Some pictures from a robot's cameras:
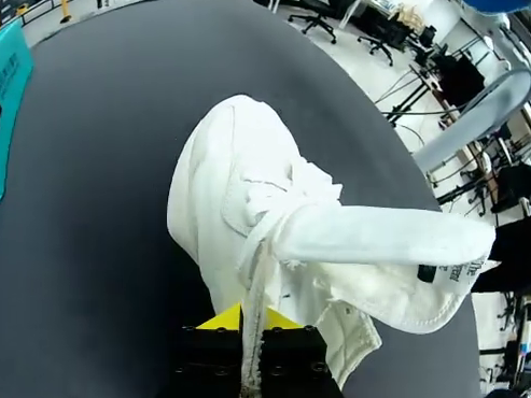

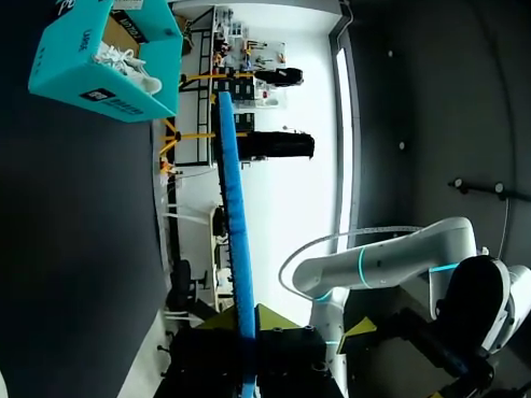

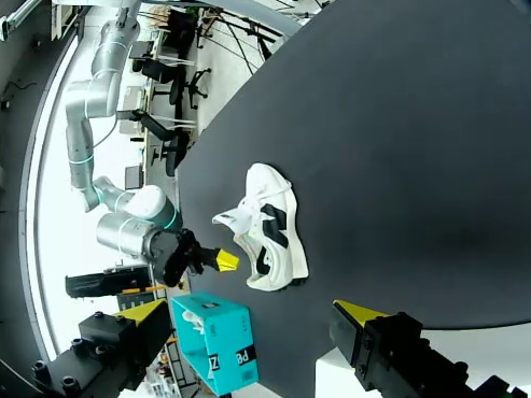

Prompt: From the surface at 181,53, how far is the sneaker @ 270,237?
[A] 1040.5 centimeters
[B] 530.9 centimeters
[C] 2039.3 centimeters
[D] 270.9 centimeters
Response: B

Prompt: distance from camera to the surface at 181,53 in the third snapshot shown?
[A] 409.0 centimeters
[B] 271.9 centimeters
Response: A

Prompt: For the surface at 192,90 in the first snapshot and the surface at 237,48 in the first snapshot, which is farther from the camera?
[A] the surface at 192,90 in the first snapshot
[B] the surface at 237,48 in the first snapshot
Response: B

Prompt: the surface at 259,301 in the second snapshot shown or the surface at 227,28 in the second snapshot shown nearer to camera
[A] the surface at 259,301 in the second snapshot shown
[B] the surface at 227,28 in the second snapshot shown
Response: B

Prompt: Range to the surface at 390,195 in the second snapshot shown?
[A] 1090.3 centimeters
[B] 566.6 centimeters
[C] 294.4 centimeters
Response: C

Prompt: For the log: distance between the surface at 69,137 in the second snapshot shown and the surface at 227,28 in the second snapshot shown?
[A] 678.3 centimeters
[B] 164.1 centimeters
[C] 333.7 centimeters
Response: C

